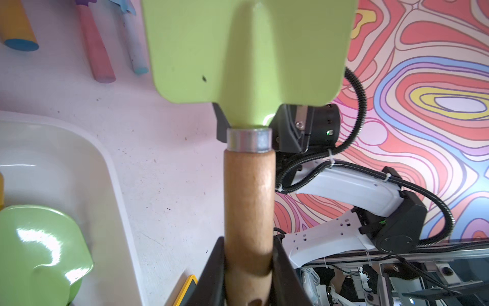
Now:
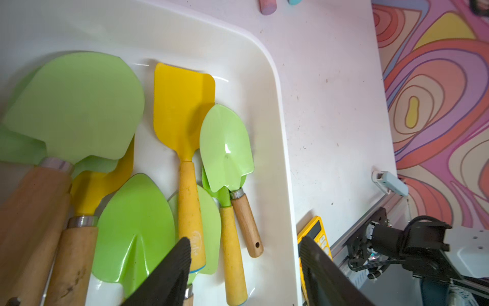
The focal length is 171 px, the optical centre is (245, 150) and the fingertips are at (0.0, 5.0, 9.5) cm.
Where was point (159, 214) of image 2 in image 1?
out of view
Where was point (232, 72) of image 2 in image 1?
[45, 154]
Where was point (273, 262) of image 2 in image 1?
out of view
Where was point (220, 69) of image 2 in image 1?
[25, 153]
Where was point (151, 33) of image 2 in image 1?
out of view
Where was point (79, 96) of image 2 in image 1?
out of view
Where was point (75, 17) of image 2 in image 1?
out of view
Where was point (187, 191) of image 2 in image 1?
out of view
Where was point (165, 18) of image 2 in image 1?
out of view
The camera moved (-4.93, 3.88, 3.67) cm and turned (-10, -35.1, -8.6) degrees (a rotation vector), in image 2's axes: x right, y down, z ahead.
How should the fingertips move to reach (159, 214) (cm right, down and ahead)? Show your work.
Match in image 1: out of view, so can't triangulate
Depth ≈ 16.9 cm
Right of the camera ≈ -8.6 cm
Down from the camera ≈ 5.9 cm
Offset = (right, down, depth) - fingertips = (-8.6, 5.9, 16.9) - (0.0, 5.0, 9.5) = (-8.6, 0.9, 7.4) cm
Is that point where the fingertips would close? no
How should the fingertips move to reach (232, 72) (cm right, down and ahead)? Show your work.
Match in image 1: (45, 154)
Lens distortion: small, but non-square pixels can throw off triangulation
Depth ≈ 22.4 cm
Right of the camera ≈ -1.7 cm
Down from the camera ≈ -9.6 cm
Offset = (right, down, depth) - fingertips = (-1.7, -9.6, 22.4) - (0.0, 5.0, 9.5) = (-1.7, -14.6, 12.9) cm
Is that point where the fingertips would close? no
